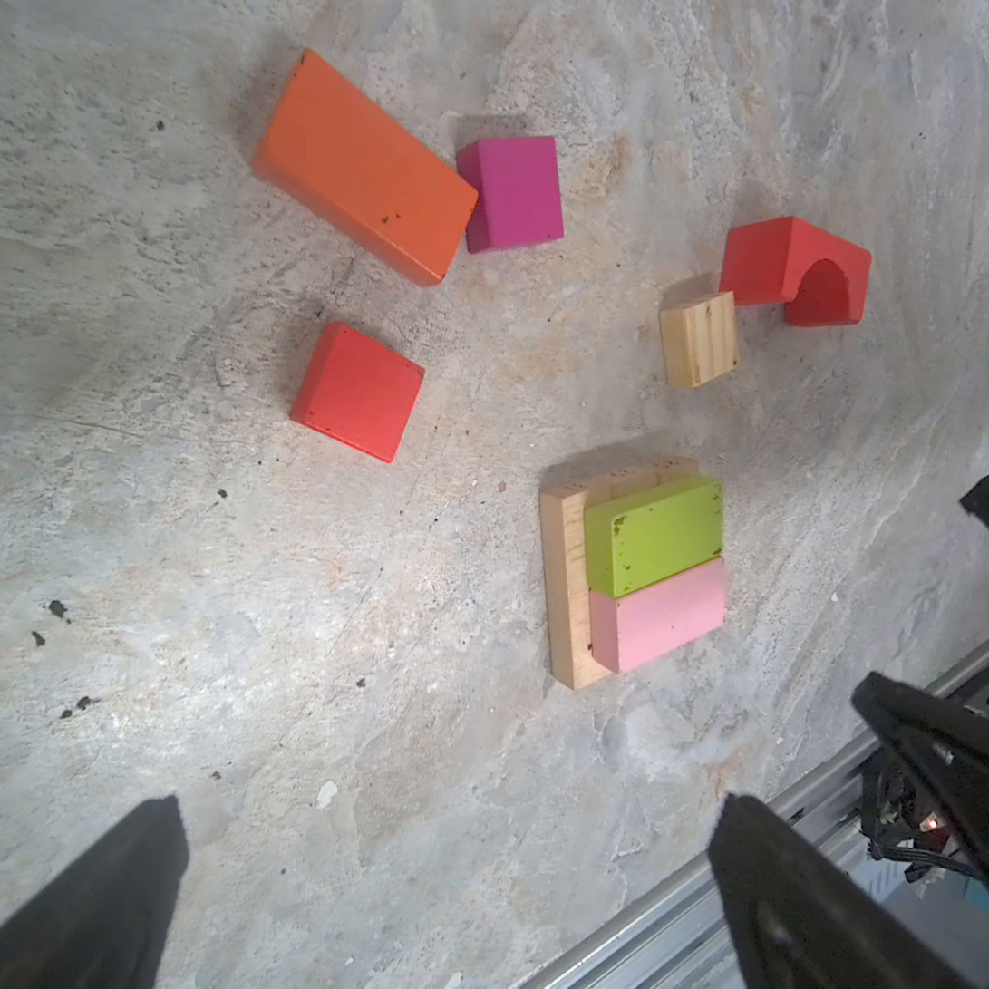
If you compare the orange brick at [350, 163] and the small tan block at [701, 341], the one nearest the gripper jaws is the orange brick.
In my own camera frame, to point at the magenta cube at [508, 167] I have to go up.
For the fingertips to be even with the magenta cube at [508, 167], the arm must advance 151 mm.
The left/right displacement of the magenta cube at [508, 167] relative to the tool tip is 21 mm right.
